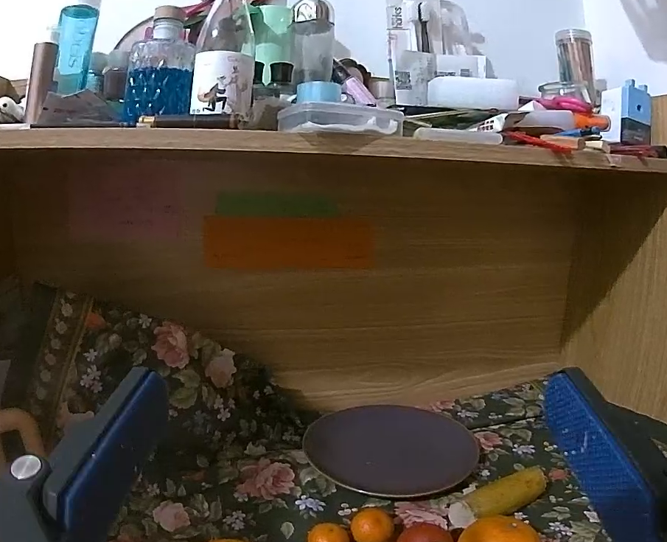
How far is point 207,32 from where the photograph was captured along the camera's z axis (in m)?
0.32

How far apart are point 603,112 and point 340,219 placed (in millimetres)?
362

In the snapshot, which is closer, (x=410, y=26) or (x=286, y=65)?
(x=286, y=65)

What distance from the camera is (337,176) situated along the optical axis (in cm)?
54.1

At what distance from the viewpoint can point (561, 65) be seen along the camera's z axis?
514mm

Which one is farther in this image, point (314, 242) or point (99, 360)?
point (314, 242)

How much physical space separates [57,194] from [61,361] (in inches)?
8.81

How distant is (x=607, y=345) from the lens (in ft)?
1.75

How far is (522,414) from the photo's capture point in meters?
0.56

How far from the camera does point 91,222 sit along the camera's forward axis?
0.49 metres

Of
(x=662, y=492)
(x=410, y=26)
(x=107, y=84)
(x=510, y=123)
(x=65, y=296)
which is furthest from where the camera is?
(x=410, y=26)

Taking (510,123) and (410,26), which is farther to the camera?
(410,26)

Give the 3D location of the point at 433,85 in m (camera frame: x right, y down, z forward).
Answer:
(0.092, -0.170, 0.385)

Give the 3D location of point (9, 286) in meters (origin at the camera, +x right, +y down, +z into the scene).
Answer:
(-0.405, 0.027, 0.460)

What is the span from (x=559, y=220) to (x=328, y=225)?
13.56 inches

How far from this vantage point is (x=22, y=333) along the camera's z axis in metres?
0.35

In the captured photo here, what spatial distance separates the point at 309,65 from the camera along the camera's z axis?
0.41 metres

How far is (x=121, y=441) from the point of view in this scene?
82mm

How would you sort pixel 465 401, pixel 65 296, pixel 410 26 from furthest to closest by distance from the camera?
pixel 465 401 → pixel 410 26 → pixel 65 296

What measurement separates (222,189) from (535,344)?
50.2cm

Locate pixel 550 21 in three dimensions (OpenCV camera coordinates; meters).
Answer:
(0.332, -0.380, 0.562)

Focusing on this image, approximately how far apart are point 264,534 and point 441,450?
9.05 inches

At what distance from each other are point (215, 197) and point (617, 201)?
51.6 centimetres
